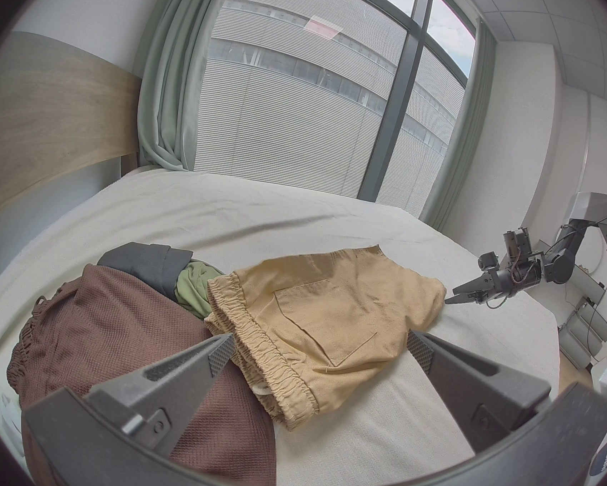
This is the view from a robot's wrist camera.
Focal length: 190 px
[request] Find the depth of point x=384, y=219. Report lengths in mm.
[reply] about 970 mm
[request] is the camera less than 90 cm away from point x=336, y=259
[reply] yes
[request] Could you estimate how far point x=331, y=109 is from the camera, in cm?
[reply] about 108.6 cm
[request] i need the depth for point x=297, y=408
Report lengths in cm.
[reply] about 11.5 cm
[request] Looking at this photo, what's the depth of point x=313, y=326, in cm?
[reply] about 21.3 cm
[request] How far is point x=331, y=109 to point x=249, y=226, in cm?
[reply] about 110.8 cm
